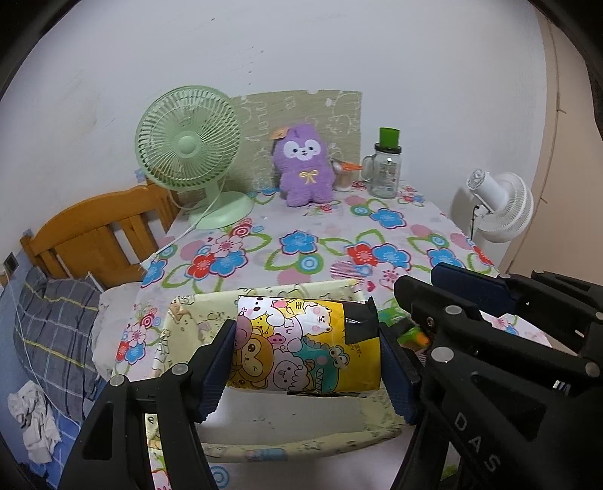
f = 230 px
closer to camera (the cartoon tissue pack at pixel <302, 354> vs the pale yellow fabric box at pixel <286, 447>): cartoon tissue pack
distance camera to the spot at pixel <182, 132> (centimetres): 32
the spot at pixel <302, 339> or the spot at pixel <213, 213> farther away: spot at pixel <213, 213>
estimated depth of the spot at pixel <304, 67> (centimetres): 44
